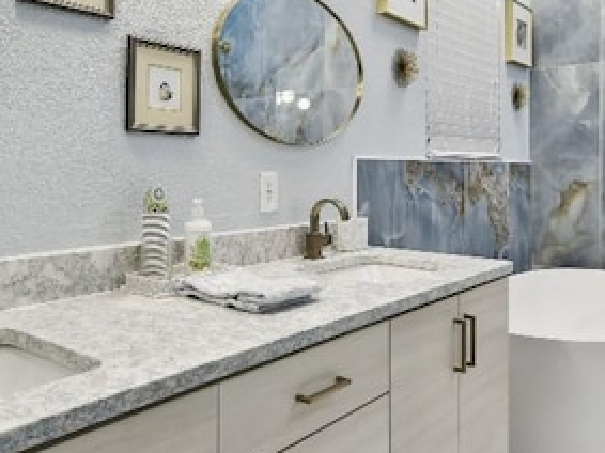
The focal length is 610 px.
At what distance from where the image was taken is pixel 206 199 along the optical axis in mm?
1649

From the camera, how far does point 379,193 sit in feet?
7.60

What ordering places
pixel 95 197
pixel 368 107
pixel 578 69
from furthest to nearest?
pixel 578 69
pixel 368 107
pixel 95 197

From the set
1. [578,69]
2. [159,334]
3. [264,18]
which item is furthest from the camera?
[578,69]

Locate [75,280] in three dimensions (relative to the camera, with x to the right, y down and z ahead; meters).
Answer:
(-0.50, 0.12, 1.32)

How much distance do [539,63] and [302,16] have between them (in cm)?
231

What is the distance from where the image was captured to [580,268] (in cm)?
368

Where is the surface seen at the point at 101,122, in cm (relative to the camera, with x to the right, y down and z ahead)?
(-47, -24, 136)

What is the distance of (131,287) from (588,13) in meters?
3.25

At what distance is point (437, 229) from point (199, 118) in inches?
53.8

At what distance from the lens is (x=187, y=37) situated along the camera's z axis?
1546mm

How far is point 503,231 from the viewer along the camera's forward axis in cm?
335

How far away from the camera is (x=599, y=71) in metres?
3.50

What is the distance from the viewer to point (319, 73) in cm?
202

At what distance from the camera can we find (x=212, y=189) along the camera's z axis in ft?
5.46

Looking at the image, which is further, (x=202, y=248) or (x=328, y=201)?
(x=328, y=201)

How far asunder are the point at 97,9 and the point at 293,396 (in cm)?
92

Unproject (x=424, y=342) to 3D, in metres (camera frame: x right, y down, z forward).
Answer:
(0.28, 0.26, 1.47)

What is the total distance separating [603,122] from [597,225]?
1.92 feet

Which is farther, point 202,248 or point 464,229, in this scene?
point 464,229

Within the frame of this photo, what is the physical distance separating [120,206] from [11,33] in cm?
45

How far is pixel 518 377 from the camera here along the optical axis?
222 cm

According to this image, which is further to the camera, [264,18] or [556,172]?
[556,172]
